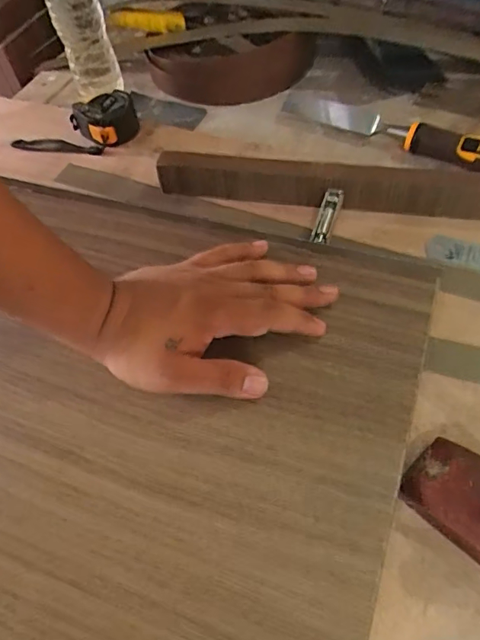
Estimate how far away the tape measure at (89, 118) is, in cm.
53.4
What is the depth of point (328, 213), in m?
0.410
